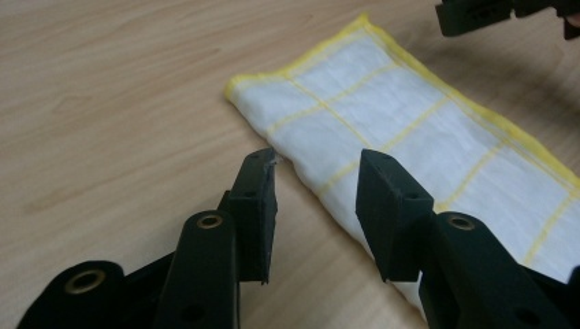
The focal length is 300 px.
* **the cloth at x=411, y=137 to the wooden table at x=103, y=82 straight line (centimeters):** 19.8
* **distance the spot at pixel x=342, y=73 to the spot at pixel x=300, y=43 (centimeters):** 5.5
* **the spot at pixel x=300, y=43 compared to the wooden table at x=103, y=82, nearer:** wooden table at x=103, y=82
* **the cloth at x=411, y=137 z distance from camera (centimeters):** 18.6
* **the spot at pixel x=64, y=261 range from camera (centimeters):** 12.6
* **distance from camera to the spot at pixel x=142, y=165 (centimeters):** 15.8
